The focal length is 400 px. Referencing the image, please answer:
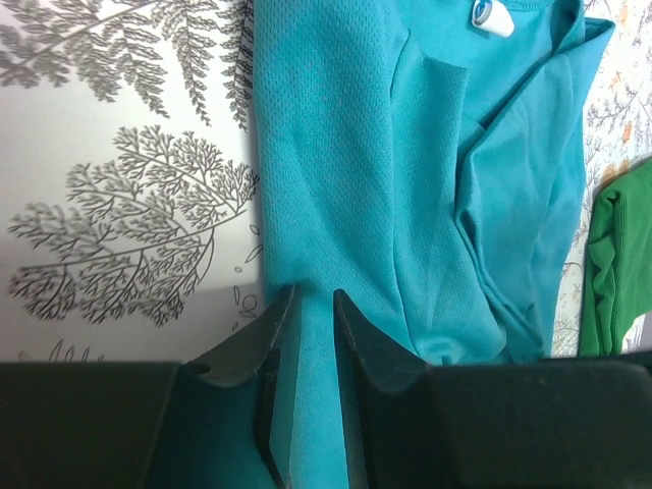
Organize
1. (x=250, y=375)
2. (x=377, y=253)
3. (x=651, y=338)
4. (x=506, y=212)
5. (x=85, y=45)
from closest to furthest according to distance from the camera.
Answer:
1. (x=250, y=375)
2. (x=85, y=45)
3. (x=377, y=253)
4. (x=506, y=212)
5. (x=651, y=338)

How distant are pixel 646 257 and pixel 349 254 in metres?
0.438

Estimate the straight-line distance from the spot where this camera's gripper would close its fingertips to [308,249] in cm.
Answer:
1.8

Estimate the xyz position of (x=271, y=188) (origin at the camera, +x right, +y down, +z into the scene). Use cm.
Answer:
(-1.6, -2.0, 13.6)

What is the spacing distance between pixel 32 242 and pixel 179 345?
53 millimetres

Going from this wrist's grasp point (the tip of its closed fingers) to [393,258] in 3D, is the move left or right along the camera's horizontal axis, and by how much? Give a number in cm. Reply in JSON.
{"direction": "right", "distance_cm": 3.4}

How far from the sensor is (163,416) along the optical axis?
0.102 ft

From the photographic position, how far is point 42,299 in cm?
10.5

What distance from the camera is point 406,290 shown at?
178mm

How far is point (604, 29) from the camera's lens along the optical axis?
24.7 cm

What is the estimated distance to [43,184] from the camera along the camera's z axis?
0.329ft

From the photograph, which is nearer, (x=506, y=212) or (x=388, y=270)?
(x=388, y=270)

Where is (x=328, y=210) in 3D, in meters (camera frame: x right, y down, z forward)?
(0.004, -0.014, 0.149)

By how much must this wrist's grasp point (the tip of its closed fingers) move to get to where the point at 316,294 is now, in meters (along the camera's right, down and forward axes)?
(0.001, 0.000, 0.008)

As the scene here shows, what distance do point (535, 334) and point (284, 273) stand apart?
18.9 cm

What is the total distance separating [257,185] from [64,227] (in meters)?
0.059

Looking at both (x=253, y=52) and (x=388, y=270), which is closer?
(x=253, y=52)

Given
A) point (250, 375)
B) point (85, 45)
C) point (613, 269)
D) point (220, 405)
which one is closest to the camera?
point (220, 405)

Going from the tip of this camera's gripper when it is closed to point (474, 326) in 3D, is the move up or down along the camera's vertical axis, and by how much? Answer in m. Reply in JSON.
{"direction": "down", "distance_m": 0.022}

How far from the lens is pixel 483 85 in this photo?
20.2 cm

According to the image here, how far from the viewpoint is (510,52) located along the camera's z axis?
0.209m

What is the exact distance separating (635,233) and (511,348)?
216 mm

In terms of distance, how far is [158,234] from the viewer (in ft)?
0.396

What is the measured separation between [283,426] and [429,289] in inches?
4.68

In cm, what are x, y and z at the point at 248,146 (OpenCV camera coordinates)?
(-2.3, -3.4, 13.4)

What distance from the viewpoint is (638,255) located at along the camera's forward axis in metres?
0.385

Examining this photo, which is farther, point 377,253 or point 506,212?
point 506,212
